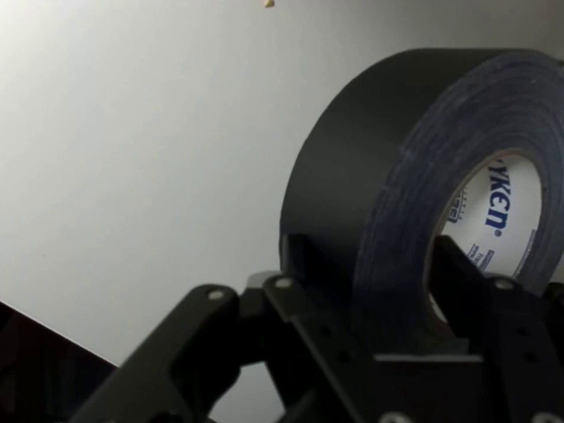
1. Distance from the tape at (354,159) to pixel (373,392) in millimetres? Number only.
79
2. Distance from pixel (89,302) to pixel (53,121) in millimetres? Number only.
98
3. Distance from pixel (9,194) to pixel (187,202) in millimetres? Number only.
80
